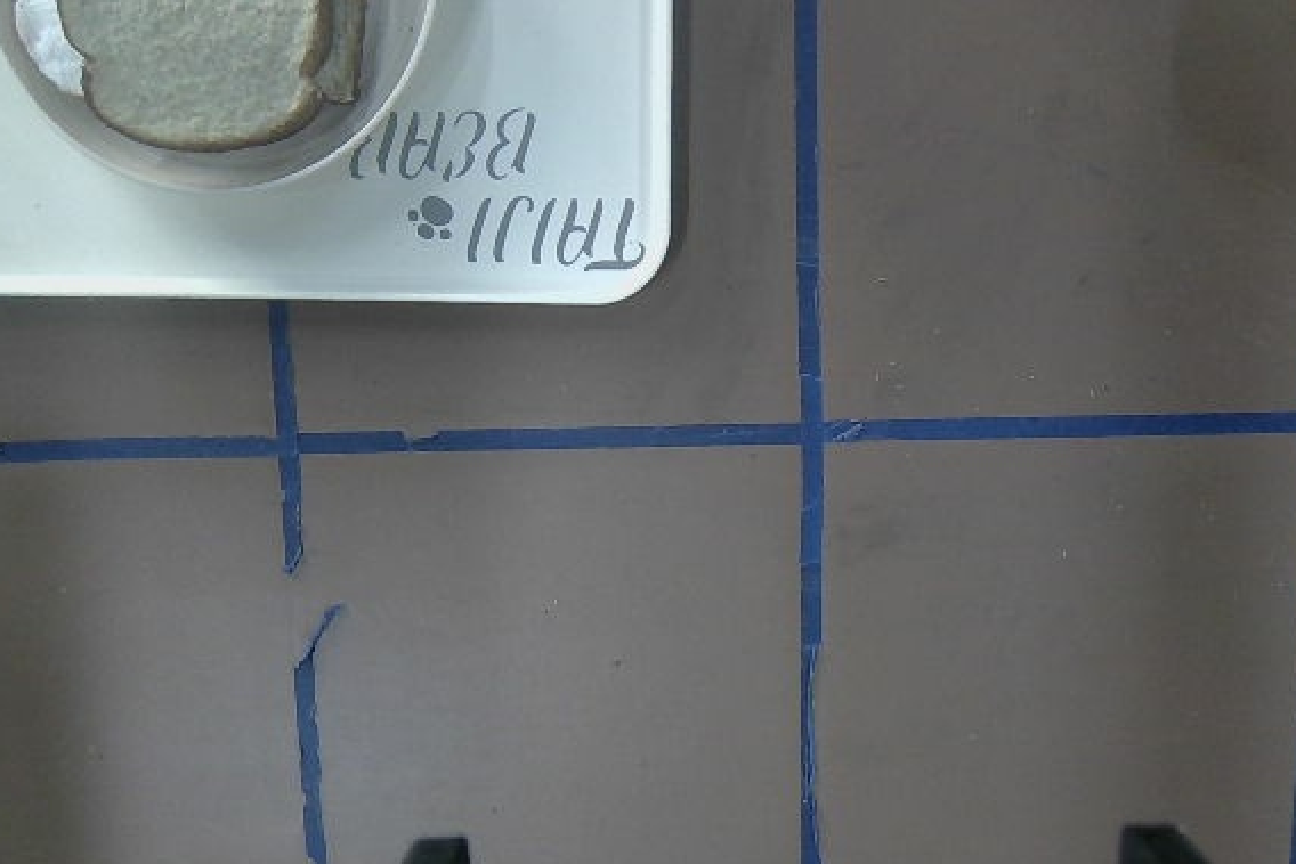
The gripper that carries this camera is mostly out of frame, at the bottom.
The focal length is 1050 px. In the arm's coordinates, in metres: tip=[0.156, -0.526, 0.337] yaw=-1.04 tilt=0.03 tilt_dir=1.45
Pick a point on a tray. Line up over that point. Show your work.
Tray: at (509, 185)
Going straight down, the gripper lands at: (757, 543)
Offset right in the picture: about -0.110 m
Offset up in the picture: about 0.167 m
Picture right, in the arm's axes = (cos(yaw), sin(yaw)) = (cos(-1.04), sin(-1.04)) = (0.506, -0.862)
Picture up, in the arm's axes = (-sin(yaw), cos(yaw)) = (0.862, 0.506)
Move = offset right * picture right + offset up * picture up = -0.110 * (0.506, -0.862) + 0.167 * (0.862, 0.506) = (0.088, 0.179) m
Goal = tip + move = (0.156, -0.526) + (0.088, 0.179) = (0.244, -0.347) m
Distance to move = sqrt(0.088^2 + 0.179^2) = 0.199 m
Already lined up (within 0.02 m)? 0.199 >= 0.02, so no
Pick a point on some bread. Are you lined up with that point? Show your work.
Bread: at (199, 28)
Going straight down, the gripper lands at: (757, 543)
Offset right in the picture: about -0.226 m
Offset up in the picture: about 0.225 m
Picture right, in the arm's axes = (cos(yaw), sin(yaw)) = (cos(-1.04), sin(-1.04)) = (0.506, -0.862)
Picture up, in the arm's axes = (-sin(yaw), cos(yaw)) = (0.862, 0.506)
Move = offset right * picture right + offset up * picture up = -0.226 * (0.506, -0.862) + 0.225 * (0.862, 0.506) = (0.080, 0.309) m
Goal = tip + move = (0.156, -0.526) + (0.080, 0.309) = (0.236, -0.217) m
Distance to move = sqrt(0.080^2 + 0.309^2) = 0.319 m
Lined up (within 0.02 m)? 0.319 >= 0.02, so no
